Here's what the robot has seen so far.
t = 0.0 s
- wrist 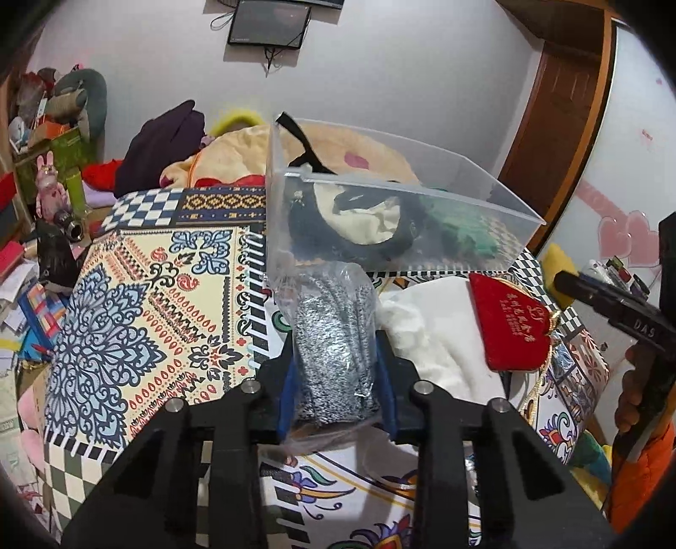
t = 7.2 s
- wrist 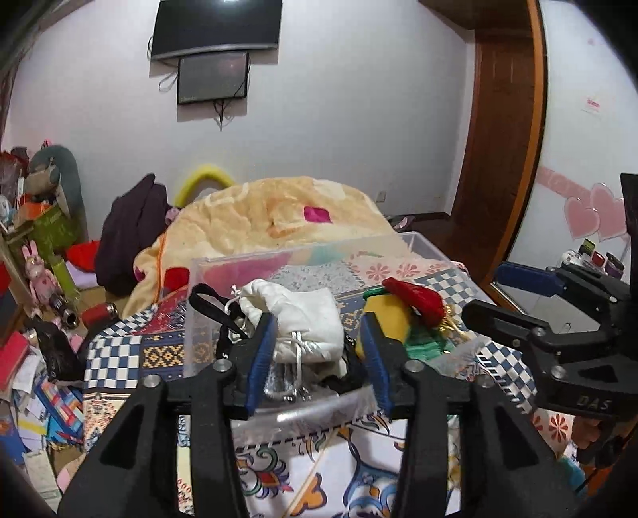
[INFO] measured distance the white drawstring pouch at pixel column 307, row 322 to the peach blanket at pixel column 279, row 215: 59.5 cm
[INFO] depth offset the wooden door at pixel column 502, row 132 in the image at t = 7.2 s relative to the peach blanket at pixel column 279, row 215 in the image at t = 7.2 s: 67.4 cm
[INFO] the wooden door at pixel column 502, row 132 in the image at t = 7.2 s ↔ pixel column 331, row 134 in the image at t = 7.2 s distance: 142.9 cm
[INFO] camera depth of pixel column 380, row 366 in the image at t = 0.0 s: 9.5 cm
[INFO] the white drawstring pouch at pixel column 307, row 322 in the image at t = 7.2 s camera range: 14.8 cm
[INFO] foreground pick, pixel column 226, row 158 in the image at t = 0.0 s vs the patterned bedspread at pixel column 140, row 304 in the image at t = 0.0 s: The patterned bedspread at pixel column 140, row 304 in the image at t = 0.0 s
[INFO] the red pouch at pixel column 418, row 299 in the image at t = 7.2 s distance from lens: 18.6 cm
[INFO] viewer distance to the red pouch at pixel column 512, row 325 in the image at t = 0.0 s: 12.9 cm
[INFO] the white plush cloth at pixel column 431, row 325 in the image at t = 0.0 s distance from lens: 13.8 cm
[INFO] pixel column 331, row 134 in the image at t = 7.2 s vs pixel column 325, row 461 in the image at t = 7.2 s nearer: Pixel column 325, row 461 in the image at t = 7.2 s
